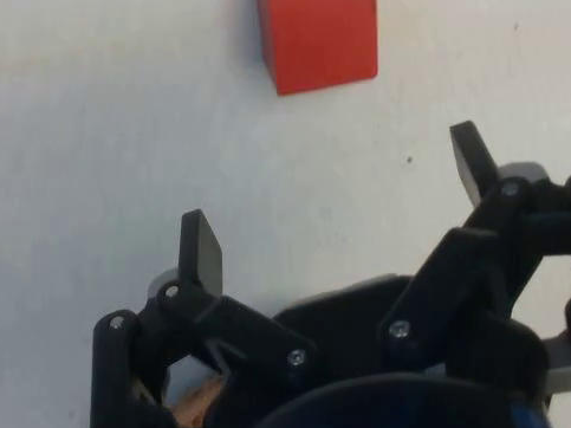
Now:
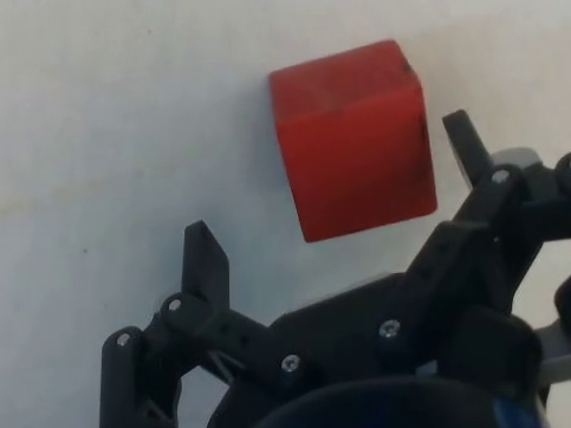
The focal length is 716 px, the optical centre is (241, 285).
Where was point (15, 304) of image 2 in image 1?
[18, 157]
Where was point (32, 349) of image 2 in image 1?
[26, 201]
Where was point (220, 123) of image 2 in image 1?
[210, 5]
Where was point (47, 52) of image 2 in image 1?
out of view
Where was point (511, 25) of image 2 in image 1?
out of view
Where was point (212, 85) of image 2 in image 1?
out of view
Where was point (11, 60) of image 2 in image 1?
out of view
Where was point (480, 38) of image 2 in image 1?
out of view
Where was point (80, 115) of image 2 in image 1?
out of view
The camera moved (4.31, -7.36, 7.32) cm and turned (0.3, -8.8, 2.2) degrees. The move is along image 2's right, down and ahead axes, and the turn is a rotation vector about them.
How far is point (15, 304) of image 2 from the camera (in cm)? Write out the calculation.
In image 1: (18, 157)
Lens distortion: small
Corrected for the turn = (18, 157) rotated by (-0.3, 8.8, -2.2) degrees = (130, 172)
Disparity in y = 172 - 304 = -132 px
Pixels from centre = 172 - 285 = -113 px
Depth = (focal length × move down - pixels from centre × move ahead) / disparity = (716 × (-7.36) - (-113) × 7.32) / (-132) = (-5269.76 - (-827.16)) / (-132) = -4442.6 / (-132) = 33.7 cm
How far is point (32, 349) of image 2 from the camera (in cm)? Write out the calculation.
In image 1: (26, 201)
Lens distortion: small
Corrected for the turn = (26, 201) rotated by (-0.3, 8.8, -2.2) degrees = (139, 214)
Disparity in y = 214 - 349 = -135 px
Pixels from centre = 214 - 285 = -71 px
Depth = (focal length × move down - pixels from centre × move ahead) / disparity = (716 × (-7.36) - (-71) × 7.32) / (-135) = (-5269.76 - (-519.72)) / (-135) = -4750.04 / (-135) = 35.2 cm
